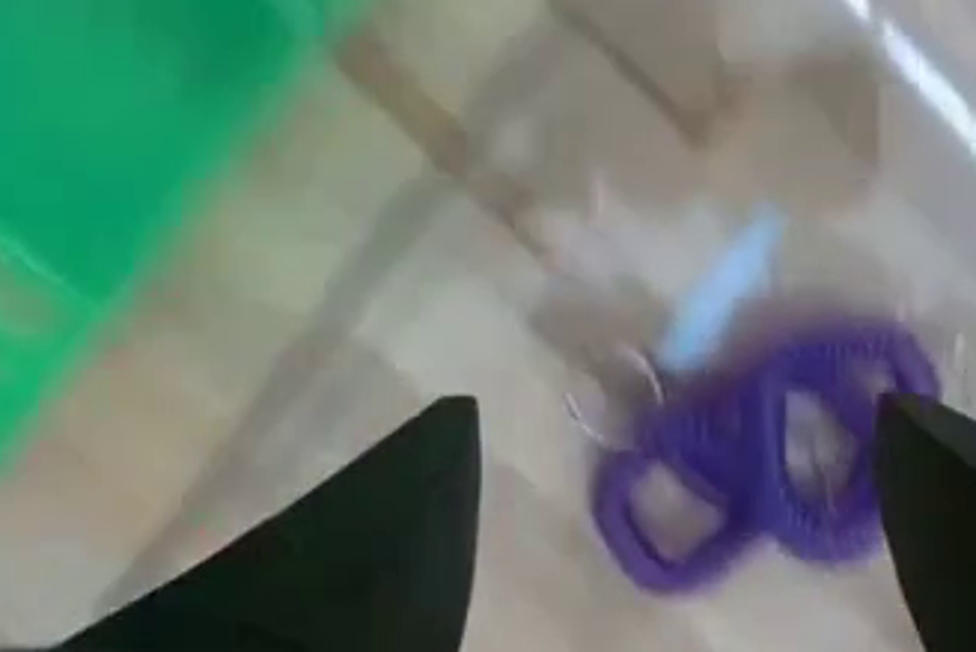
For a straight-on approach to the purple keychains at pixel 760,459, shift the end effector 1.0 in to the right and 2.6 in down.
